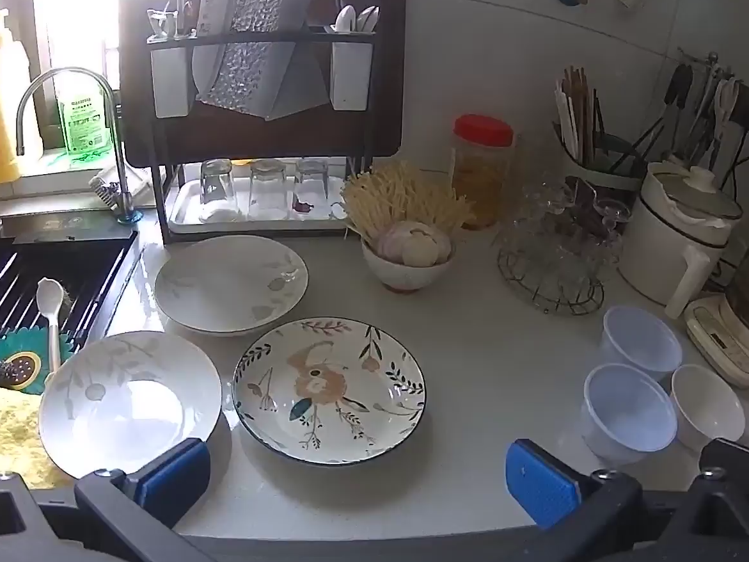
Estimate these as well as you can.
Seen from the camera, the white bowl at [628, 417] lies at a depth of 0.485 metres.
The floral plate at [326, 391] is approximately 0.182 metres in width.
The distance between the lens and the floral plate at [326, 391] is 0.470 metres.
